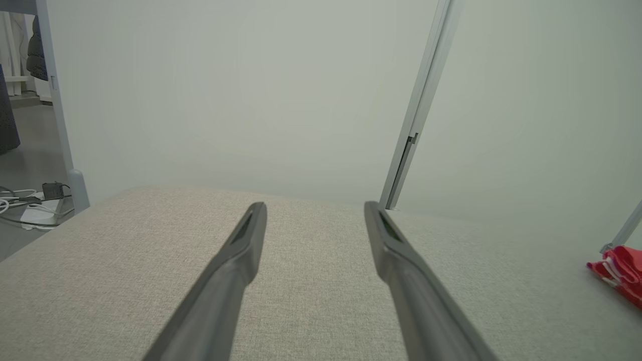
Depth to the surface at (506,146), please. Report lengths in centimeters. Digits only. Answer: 75.0
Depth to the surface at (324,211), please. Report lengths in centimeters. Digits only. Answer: 44.4
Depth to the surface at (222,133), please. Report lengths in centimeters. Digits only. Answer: 67.4
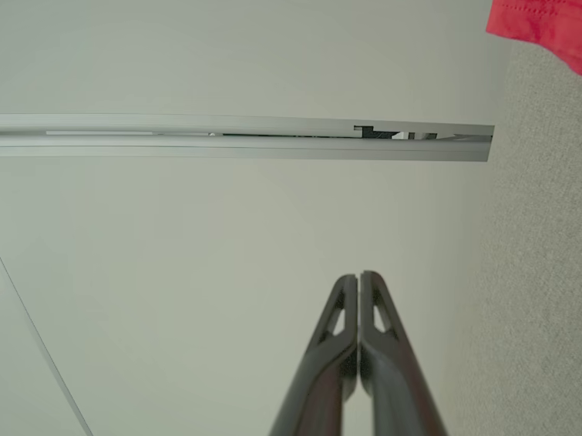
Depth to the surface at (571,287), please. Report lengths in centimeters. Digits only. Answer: 20.1
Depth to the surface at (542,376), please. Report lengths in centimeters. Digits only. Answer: 23.0
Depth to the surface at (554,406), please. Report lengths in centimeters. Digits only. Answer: 21.5
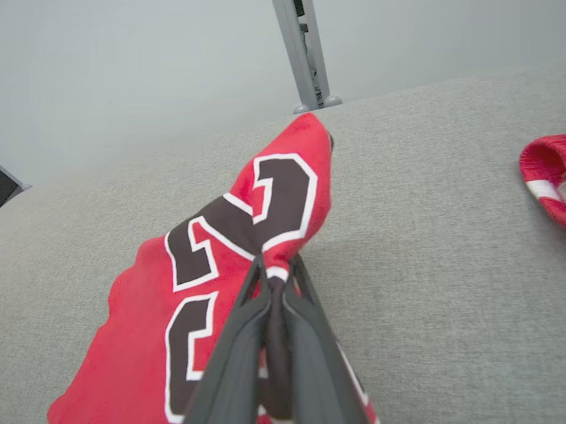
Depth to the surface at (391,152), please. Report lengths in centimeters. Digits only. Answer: 26.0
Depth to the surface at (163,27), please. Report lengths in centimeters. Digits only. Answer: 53.3
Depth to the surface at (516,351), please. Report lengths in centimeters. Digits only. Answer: 14.0
